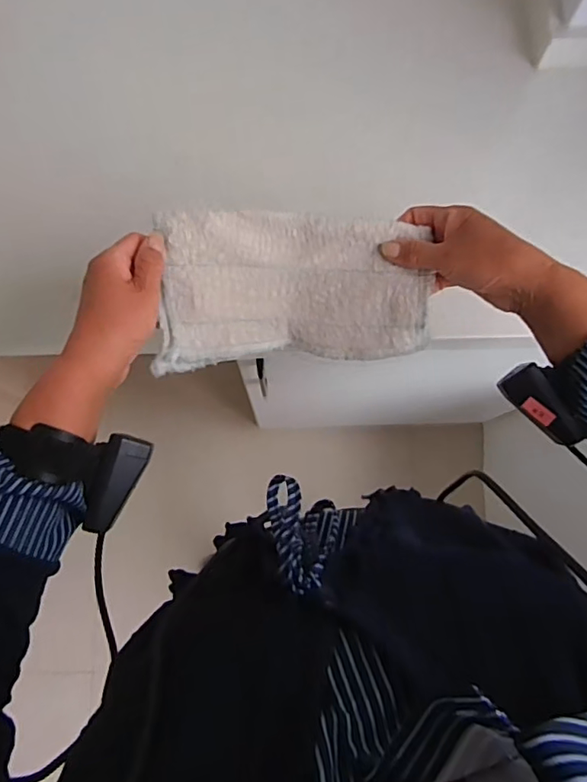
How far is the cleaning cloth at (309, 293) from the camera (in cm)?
46.8
